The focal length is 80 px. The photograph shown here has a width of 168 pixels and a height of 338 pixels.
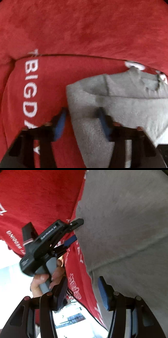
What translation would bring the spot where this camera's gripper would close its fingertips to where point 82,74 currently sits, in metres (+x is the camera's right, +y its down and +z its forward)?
(0.001, -0.059, 0.012)

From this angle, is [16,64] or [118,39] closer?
[118,39]

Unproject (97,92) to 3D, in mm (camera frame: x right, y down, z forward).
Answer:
(21, 14, 125)

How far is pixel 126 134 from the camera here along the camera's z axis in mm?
60

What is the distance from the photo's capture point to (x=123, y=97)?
0.12 metres

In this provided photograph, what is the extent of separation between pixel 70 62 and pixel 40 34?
75 mm

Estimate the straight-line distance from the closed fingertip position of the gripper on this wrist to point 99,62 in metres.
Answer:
0.09

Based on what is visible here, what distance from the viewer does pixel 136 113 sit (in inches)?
4.58

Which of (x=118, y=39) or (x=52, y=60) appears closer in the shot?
(x=118, y=39)

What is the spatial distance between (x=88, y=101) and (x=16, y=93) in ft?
0.45

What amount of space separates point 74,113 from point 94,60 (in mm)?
104

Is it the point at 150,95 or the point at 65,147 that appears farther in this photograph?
the point at 150,95

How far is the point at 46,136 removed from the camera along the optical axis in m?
0.06

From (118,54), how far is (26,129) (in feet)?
0.64

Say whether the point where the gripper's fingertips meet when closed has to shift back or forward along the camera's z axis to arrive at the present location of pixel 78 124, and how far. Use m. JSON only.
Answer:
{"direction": "back", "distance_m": 0.029}

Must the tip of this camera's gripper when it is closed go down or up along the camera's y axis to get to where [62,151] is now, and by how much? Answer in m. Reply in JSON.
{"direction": "down", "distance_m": 0.075}

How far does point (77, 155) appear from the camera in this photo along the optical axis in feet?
0.32

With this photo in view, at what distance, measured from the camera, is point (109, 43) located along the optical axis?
0.393 ft

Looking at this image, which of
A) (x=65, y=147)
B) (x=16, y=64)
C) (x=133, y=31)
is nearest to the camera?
(x=133, y=31)

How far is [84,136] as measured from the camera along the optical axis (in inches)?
3.70

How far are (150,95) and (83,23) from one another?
20.6cm

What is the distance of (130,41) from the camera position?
0.10 metres

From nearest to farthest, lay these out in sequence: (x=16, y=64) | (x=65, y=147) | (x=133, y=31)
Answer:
(x=133, y=31)
(x=65, y=147)
(x=16, y=64)

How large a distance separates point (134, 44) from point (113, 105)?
0.11 meters

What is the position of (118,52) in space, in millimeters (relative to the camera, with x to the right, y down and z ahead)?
(69, -64, 141)

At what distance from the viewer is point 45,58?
13.8 cm

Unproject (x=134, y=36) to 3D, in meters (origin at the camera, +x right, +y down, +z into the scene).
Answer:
(0.079, -0.076, 0.089)
